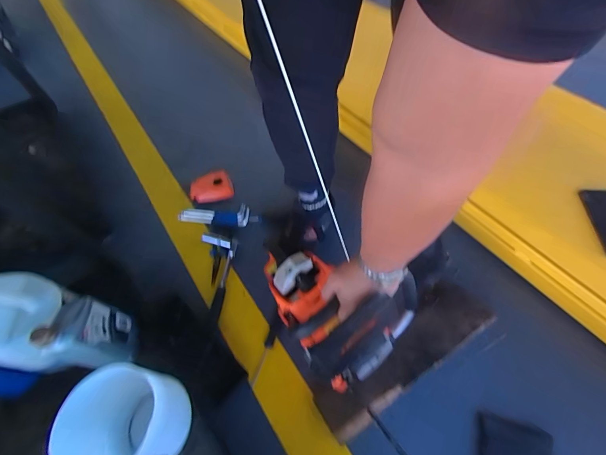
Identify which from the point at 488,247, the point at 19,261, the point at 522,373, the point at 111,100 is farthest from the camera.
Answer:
the point at 111,100

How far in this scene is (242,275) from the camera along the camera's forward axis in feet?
2.77

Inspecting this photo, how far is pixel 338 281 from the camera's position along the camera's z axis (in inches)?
19.16

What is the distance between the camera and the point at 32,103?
1184mm

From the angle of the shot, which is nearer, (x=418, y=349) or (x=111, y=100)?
(x=418, y=349)

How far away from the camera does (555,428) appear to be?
61.4 cm

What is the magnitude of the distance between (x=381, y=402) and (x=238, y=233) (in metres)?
0.55

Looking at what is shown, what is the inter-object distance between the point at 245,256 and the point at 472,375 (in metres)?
0.60

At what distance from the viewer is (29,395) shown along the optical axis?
654 mm

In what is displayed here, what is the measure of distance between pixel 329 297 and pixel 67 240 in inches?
36.93

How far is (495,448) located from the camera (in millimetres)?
593

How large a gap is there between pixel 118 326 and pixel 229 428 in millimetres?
309

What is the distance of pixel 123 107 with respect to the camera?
1.34 m

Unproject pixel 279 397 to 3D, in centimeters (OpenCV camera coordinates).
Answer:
(-4.9, 36.2, 67.7)

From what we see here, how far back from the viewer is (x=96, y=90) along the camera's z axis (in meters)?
1.38

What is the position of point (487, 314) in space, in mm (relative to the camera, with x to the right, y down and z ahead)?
(407, 192, 692)

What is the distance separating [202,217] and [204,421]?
0.55 metres

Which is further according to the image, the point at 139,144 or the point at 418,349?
the point at 139,144

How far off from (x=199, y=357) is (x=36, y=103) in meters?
1.18

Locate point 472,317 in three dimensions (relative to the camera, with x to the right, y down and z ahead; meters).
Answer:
(0.377, 0.199, 0.699)

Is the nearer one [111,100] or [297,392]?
[297,392]

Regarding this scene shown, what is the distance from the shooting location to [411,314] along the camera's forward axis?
2.173ft

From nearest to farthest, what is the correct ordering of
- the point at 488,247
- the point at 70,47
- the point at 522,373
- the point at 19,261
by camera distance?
the point at 522,373 < the point at 488,247 < the point at 19,261 < the point at 70,47
